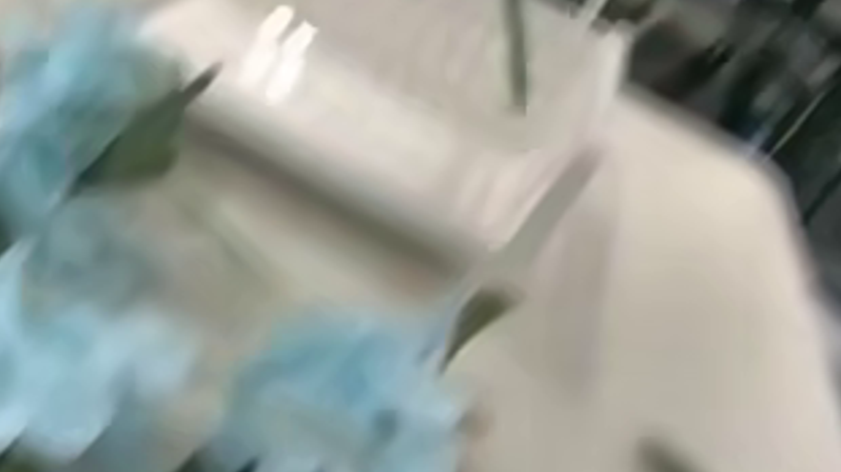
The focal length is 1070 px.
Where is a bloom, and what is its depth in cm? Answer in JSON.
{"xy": [351, 438], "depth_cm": 41.1}
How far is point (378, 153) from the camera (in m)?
0.745
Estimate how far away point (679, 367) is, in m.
0.702
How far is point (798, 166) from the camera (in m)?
1.288
